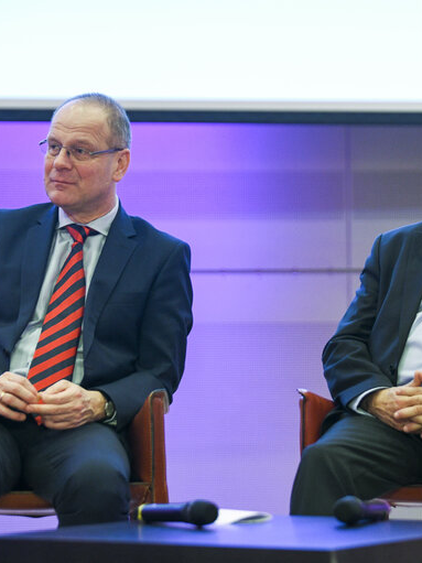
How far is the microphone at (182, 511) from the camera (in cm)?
479.2
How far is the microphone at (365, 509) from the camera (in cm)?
478.4
